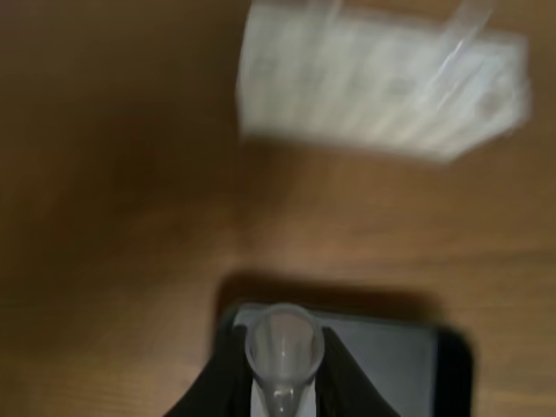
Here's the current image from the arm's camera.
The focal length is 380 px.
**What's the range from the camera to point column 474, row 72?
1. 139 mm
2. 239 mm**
2. 239 mm

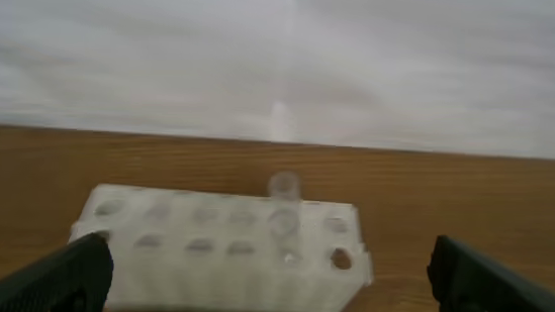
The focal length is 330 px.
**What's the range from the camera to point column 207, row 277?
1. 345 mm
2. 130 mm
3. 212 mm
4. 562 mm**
3. 212 mm

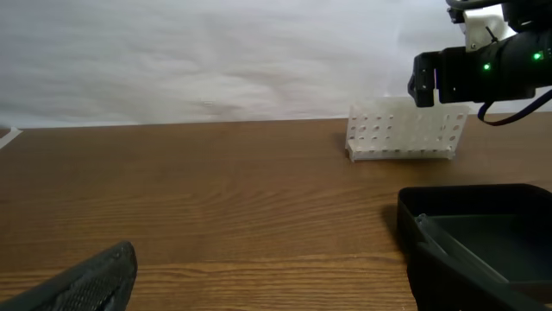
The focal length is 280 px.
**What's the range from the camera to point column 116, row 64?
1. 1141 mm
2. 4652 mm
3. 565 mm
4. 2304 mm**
3. 565 mm

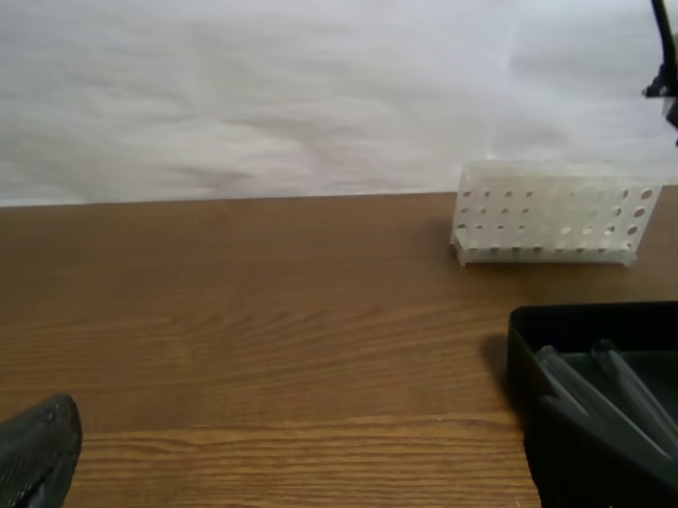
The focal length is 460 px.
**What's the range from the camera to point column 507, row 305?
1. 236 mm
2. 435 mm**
2. 435 mm

